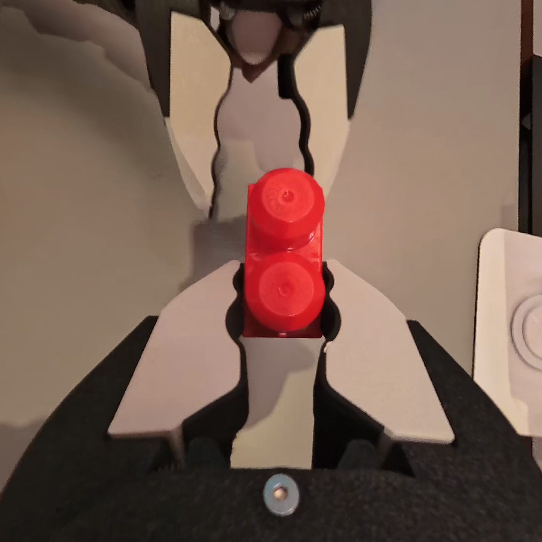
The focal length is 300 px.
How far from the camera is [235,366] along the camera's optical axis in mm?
76

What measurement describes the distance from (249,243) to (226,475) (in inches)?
3.25

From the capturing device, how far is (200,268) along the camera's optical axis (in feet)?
0.97

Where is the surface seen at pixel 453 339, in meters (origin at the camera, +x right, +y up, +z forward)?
(0.200, -0.075, 0.317)

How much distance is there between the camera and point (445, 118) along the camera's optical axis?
1.199ft

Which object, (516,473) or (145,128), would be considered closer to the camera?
(516,473)

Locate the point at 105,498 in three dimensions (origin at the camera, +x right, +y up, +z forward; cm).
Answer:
(-2.8, -3.9, 5.1)

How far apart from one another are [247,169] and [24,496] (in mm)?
304

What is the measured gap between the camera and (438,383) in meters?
0.07

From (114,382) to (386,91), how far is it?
0.41 metres

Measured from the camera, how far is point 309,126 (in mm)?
164

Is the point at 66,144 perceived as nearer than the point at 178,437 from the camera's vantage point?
No

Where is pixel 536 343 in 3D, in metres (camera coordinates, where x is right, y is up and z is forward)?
(0.295, -0.081, 0.317)

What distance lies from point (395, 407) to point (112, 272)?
279mm

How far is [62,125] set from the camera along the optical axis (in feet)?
0.99

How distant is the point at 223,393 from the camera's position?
6.9 cm

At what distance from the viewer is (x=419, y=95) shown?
1.201ft

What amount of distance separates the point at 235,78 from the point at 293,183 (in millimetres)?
291

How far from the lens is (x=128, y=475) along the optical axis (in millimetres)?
54

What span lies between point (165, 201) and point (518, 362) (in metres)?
0.41
